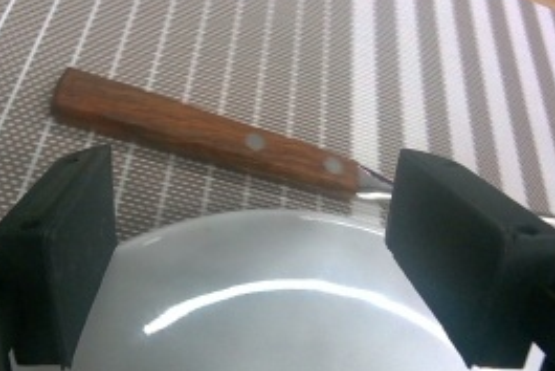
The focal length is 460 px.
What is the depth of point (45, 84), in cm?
14.3
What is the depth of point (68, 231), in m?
0.073
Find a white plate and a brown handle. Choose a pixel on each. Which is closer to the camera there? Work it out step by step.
White plate: pixel (262, 317), depth ≈ 10.8 cm
Brown handle: pixel (101, 105), depth ≈ 13.5 cm
Comparison: 10.8 < 13.5
Answer: white plate
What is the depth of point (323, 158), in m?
0.149
